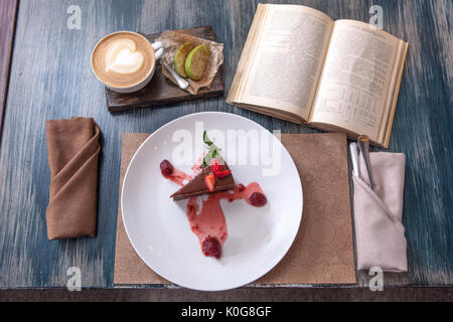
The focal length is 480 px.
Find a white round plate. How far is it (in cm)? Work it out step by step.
Position in the image: (242, 218)
Edge pixels: (121, 194), (298, 222)
Span in pixels = sqrt((298 - 121)**2 + (222 - 194)**2) = 179 px
True span ~ 29.9 cm
Distance from the camera = focal length * true span / span in pixels = 480 * 29.9 / 179 = 80.2 cm
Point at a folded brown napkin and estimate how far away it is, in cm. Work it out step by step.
Position in the image: (72, 177)
Edge pixels: (70, 236), (73, 118)
Span in pixels = sqrt((73 - 70)**2 + (236 - 118)**2) = 118 px
True span ~ 20.0 cm
Distance from the camera = focal length * true span / span in pixels = 480 * 20.0 / 118 = 81.4 cm
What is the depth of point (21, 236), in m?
0.814
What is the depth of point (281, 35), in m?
0.871
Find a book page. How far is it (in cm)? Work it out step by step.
Position in the image: (356, 78)
Edge pixels: (348, 130), (365, 23)
Span in pixels = sqrt((365 - 348)**2 + (130 - 23)**2) = 108 px
True span ~ 19.3 cm
Distance from the camera = focal length * true span / span in pixels = 480 * 19.3 / 108 = 85.8 cm
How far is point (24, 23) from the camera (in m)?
0.905
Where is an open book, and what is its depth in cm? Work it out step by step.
Position in the image: (319, 70)
Edge pixels: (243, 52), (398, 91)
Span in pixels = sqrt((398 - 243)**2 + (91 - 52)**2) = 160 px
True span ~ 28.6 cm
Distance from the camera = focal length * true span / span in pixels = 480 * 28.6 / 160 = 85.8 cm
